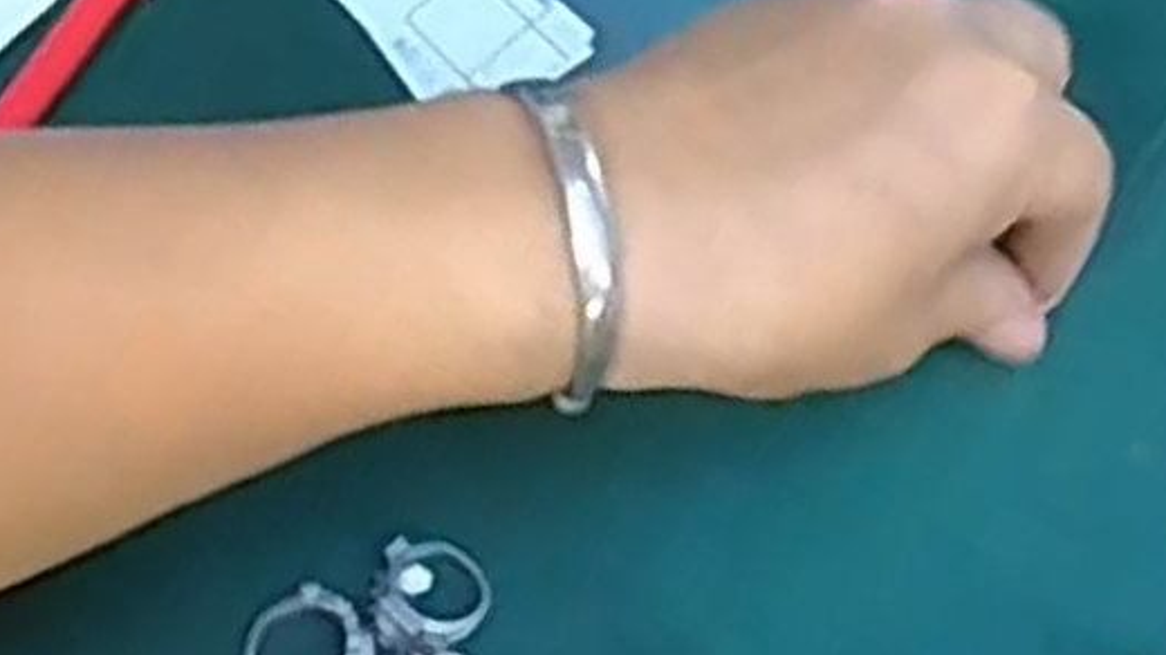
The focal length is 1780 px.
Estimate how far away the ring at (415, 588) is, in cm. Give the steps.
Edge pixels: (371, 595), (491, 595)
Real span ≈ 2.2 cm
Span in pixels = 491 − 371 = 120 px
Depth = focal length × real span ÷ span in pixels = 1780 × 2.2 ÷ 120 = 32.6 cm
